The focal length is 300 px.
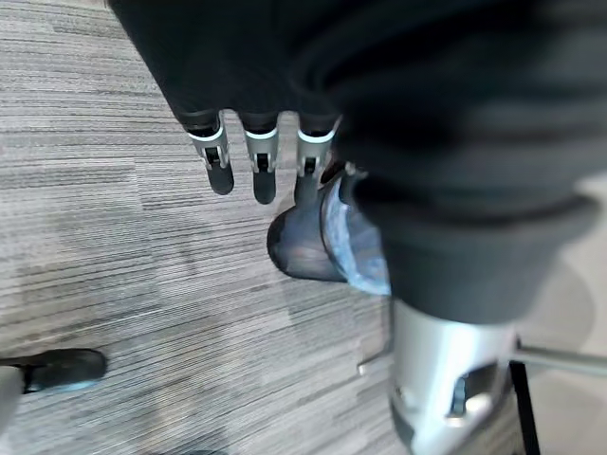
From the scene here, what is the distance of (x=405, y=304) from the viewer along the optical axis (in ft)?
0.214

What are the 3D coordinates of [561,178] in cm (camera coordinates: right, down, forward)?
(4.1, -1.1, 4.8)

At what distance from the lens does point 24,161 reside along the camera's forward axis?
0.479 metres

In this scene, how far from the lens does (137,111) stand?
558mm

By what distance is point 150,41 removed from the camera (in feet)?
0.198

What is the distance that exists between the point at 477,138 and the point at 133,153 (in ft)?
2.084

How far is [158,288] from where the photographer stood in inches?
22.03

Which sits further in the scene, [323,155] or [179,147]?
[179,147]

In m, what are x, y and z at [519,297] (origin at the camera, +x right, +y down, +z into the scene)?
(0.042, 0.010, 0.060)

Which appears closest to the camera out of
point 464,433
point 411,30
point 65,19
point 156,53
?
point 411,30

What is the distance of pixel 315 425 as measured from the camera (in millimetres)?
692

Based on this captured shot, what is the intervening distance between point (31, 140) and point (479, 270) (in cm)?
67.4

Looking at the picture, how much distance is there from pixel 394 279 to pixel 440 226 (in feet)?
0.054

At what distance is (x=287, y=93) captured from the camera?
0.231 ft

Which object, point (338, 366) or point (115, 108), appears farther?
point (338, 366)

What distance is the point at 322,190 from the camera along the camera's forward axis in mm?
541

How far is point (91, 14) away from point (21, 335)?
0.568m

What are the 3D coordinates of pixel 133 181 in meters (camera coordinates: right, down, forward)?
(-0.326, -0.118, 0.549)

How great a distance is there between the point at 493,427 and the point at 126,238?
124.0cm

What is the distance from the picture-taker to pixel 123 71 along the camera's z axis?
1.807ft

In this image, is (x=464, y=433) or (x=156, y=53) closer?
(x=156, y=53)

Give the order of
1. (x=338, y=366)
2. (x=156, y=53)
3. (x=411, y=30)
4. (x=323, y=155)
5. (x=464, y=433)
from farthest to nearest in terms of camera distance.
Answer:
(x=338, y=366) > (x=323, y=155) > (x=464, y=433) > (x=156, y=53) > (x=411, y=30)

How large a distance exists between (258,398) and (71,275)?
0.422 meters
